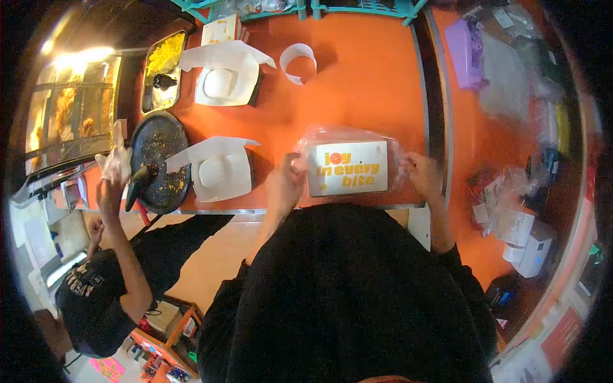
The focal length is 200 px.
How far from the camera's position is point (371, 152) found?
384 millimetres

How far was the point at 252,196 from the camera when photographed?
0.557 meters

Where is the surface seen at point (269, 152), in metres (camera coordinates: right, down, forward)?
(-0.111, -0.125, 0.521)

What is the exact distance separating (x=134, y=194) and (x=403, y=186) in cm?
92.7

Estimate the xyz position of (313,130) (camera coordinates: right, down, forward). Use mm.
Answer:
(7, -154, 428)

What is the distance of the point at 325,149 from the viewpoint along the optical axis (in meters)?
0.392

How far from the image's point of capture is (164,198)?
0.544 meters

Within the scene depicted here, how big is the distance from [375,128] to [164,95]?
724 millimetres

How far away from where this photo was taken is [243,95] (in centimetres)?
48.8

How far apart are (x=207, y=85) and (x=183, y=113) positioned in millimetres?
135

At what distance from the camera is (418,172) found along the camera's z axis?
0.334 m

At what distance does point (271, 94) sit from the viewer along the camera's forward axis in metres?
0.484

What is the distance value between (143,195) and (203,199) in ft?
1.073

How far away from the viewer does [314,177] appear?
16.15 inches

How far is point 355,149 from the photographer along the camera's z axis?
388 millimetres

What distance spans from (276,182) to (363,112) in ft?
1.001

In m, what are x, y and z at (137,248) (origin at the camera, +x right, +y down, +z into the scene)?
(-0.822, 0.241, 0.640)
